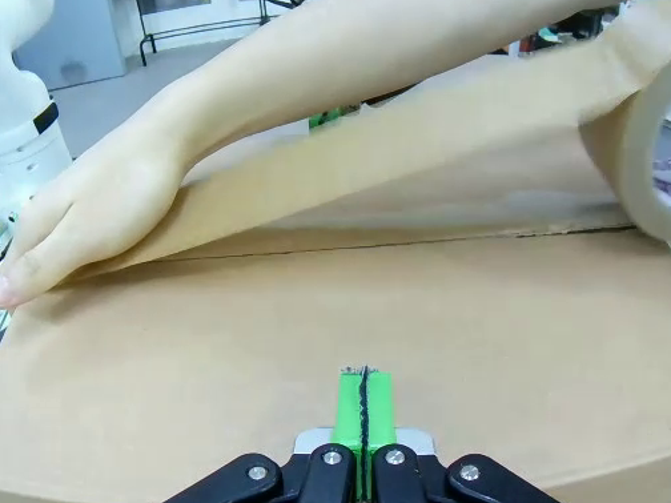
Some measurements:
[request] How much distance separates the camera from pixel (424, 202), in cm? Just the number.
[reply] 24.8
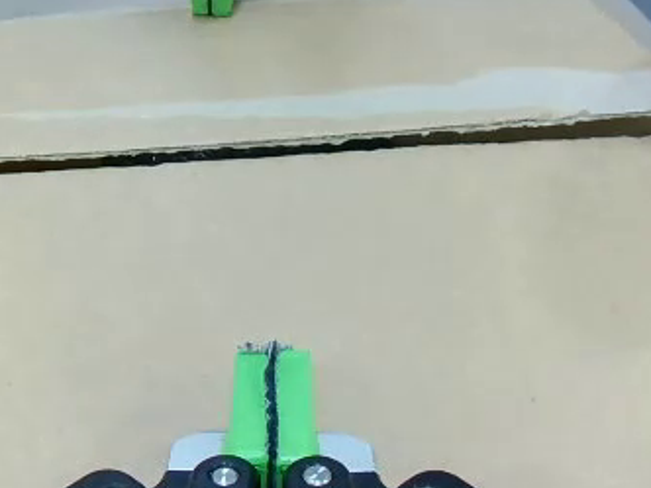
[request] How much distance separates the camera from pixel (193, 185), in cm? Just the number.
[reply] 21.7
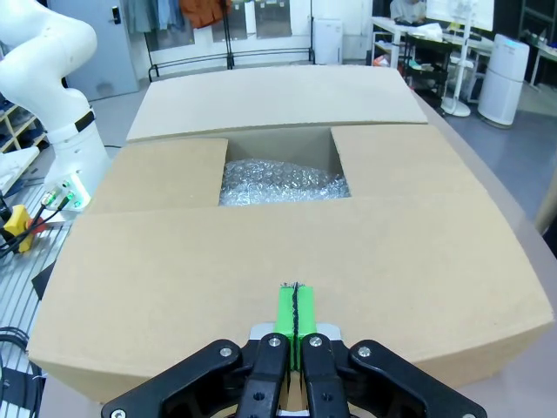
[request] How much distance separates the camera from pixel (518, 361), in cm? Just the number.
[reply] 21.3
